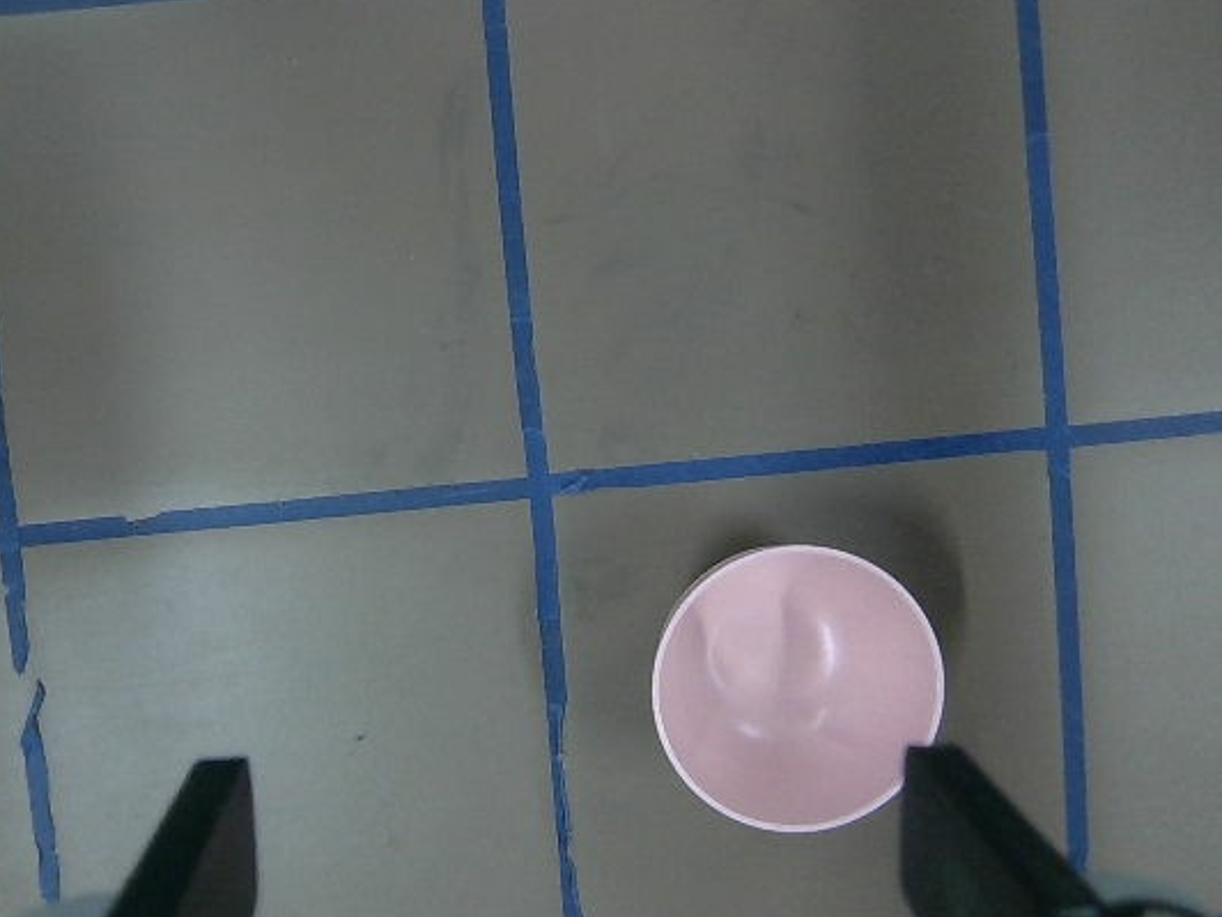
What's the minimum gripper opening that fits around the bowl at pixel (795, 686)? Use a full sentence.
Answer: The width of the bowl at pixel (795, 686) is 117 mm.
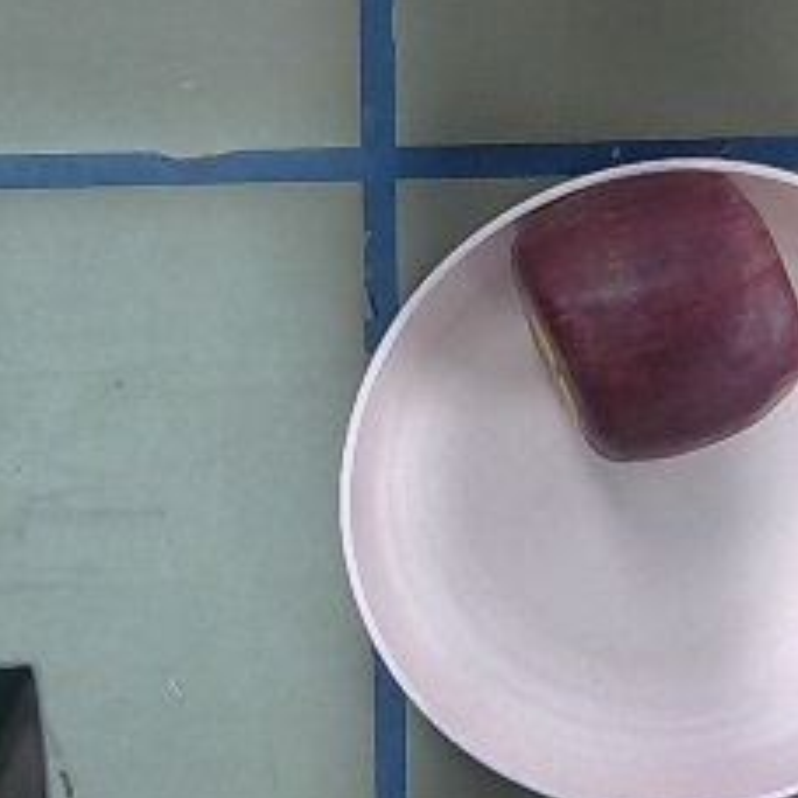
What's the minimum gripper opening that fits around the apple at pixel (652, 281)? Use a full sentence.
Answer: The width of the apple at pixel (652, 281) is 66 mm.
